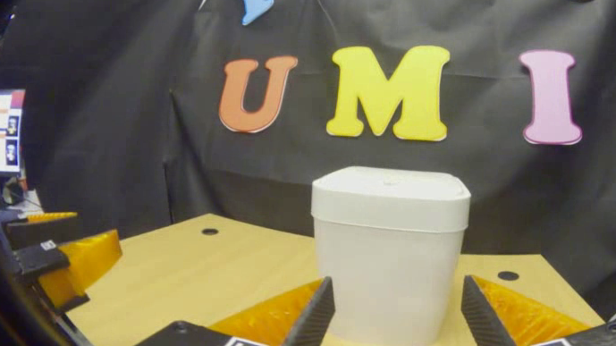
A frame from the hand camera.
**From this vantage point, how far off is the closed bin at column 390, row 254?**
I'd say 31.5 centimetres.

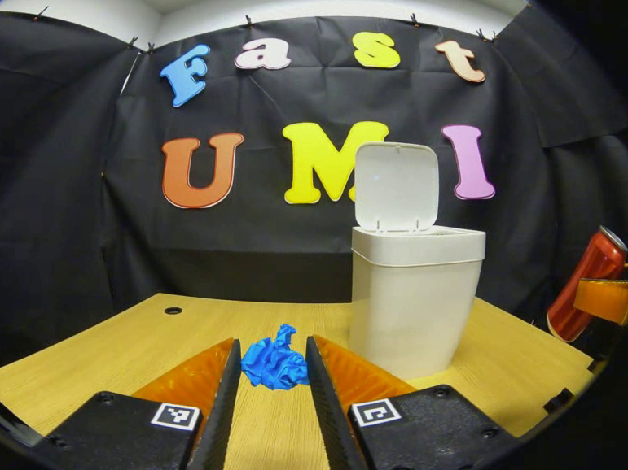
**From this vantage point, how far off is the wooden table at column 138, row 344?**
I'd say 40.4 centimetres.

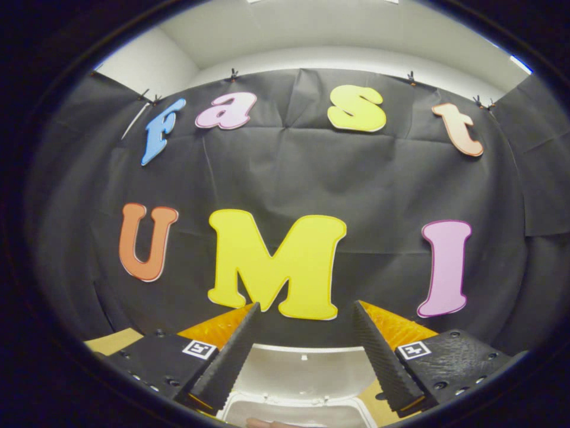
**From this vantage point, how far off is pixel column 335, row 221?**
I'd say 42.7 centimetres.

